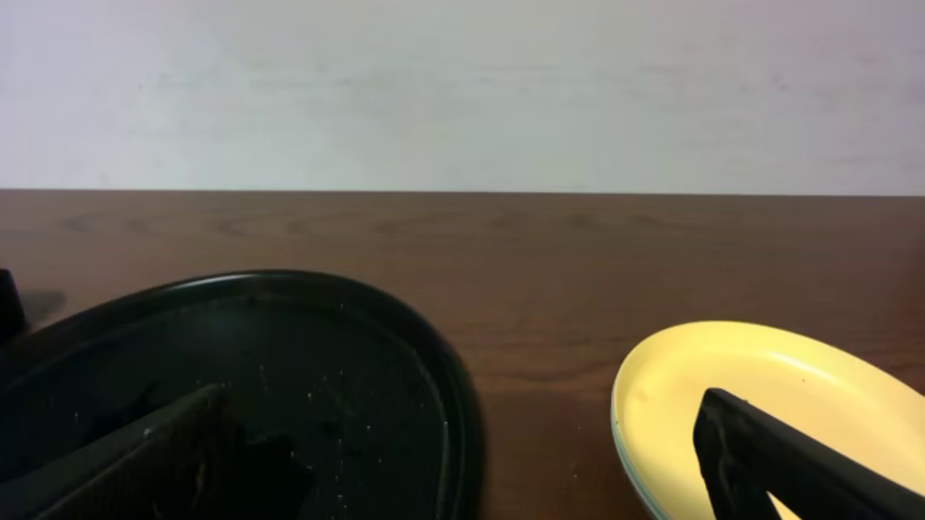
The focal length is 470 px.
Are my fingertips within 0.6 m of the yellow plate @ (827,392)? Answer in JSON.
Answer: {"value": true}
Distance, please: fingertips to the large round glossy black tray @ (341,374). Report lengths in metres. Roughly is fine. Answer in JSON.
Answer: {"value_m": 0.26}
